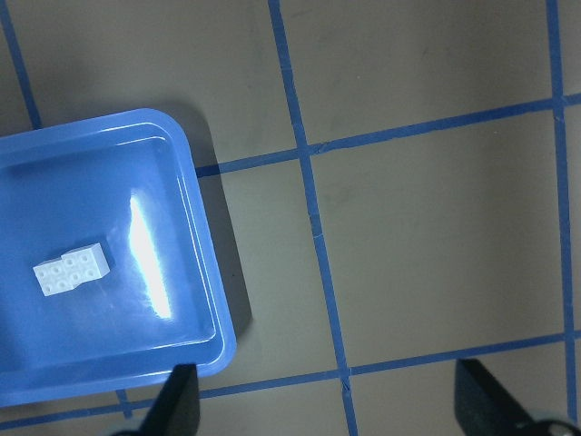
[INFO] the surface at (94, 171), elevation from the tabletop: 0.00 m.
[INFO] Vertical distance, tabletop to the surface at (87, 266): 0.02 m.
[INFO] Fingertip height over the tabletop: 0.26 m.
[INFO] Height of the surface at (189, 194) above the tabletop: 0.03 m.
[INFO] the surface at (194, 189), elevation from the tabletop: 0.03 m.
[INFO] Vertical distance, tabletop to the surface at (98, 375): 0.02 m.
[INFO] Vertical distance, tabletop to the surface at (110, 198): 0.00 m.
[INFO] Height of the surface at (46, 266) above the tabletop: 0.02 m.
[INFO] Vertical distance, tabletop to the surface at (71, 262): 0.02 m.
